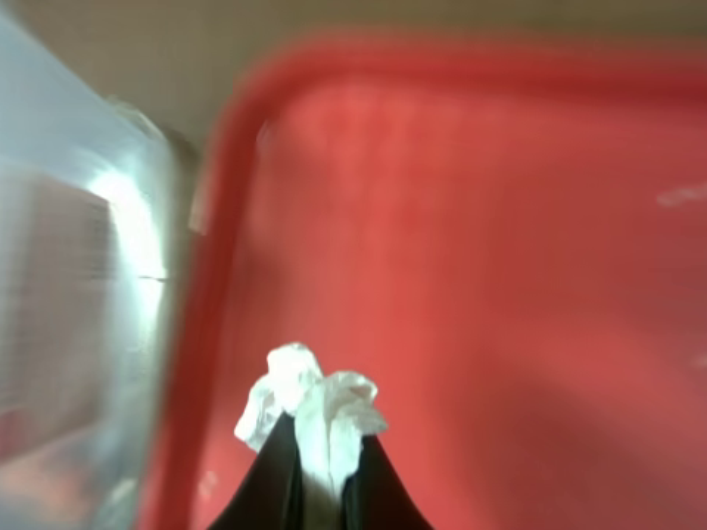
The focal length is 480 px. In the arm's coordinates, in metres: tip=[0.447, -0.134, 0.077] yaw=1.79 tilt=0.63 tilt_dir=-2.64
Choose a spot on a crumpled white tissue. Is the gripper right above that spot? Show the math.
Crumpled white tissue: pixel (314, 389)
Where the gripper would land: (367, 390)
Error right in the picture ≈ -0.001 m
Error up in the picture ≈ 0.009 m
Picture right, in the arm's axes = (cos(yaw), sin(yaw)) = (cos(1.79), sin(1.79)) = (-0.217, 0.976)
Picture up, in the arm's axes = (-sin(yaw), cos(yaw)) = (-0.976, -0.217)
Move = error right × picture right + error up × picture up = -0.001 × (-0.217, 0.976) + 0.009 × (-0.976, -0.217) = (-0.009, -0.003) m
Target = tip + move = (0.447, -0.134) + (-0.009, -0.003) = (0.438, -0.137) m
Distance to move = √((-0.009)² + (-0.003)²) = 0.009 m
Lined up (within 0.02 m)? 0.009 < 0.02, so yes
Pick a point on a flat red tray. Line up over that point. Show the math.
Flat red tray: pixel (519, 221)
Where the gripper would land: (367, 390)
Error right in the picture ≈ 0.054 m
Error up in the picture ≈ 0.061 m
Picture right, in the arm's axes = (cos(yaw), sin(yaw)) = (cos(1.79), sin(1.79)) = (-0.217, 0.976)
Picture up, in the arm's axes = (-sin(yaw), cos(yaw)) = (-0.976, -0.217)
Move = error right × picture right + error up × picture up = 0.054 × (-0.217, 0.976) + 0.061 × (-0.976, -0.217) = (-0.071, 0.039) m
Target = tip + move = (0.447, -0.134) + (-0.071, 0.039) = (0.376, -0.095) m
Distance to move = √((-0.071)² + 0.039²) = 0.081 m
Lined up to begin with (within 0.02 m)? 0.081 ≥ 0.02, so no
